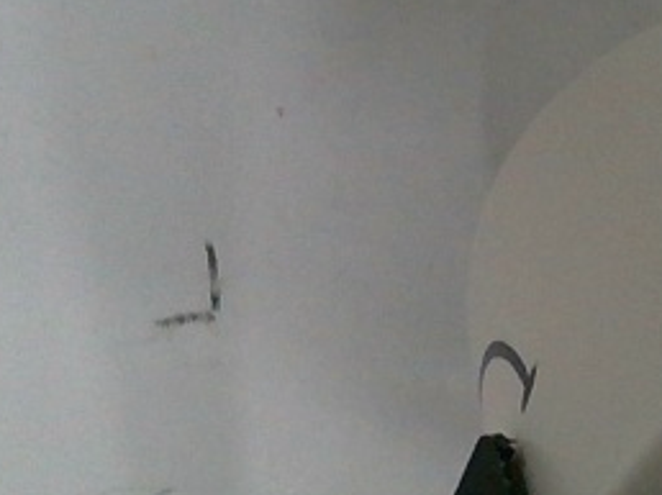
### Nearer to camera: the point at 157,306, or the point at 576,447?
the point at 576,447

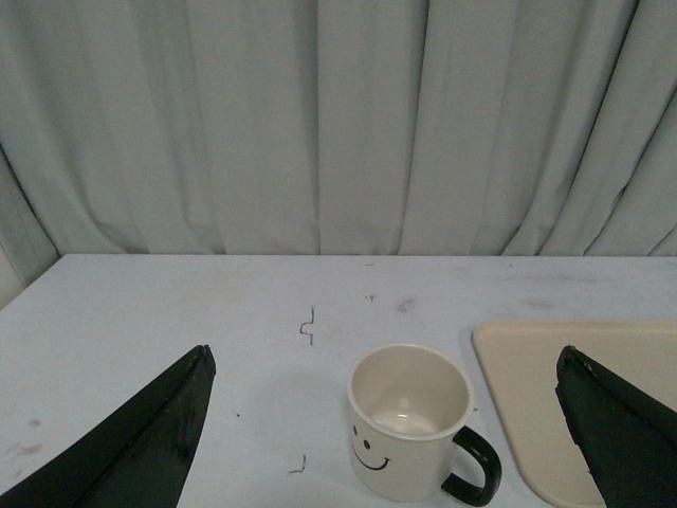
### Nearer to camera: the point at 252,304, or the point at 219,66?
the point at 219,66

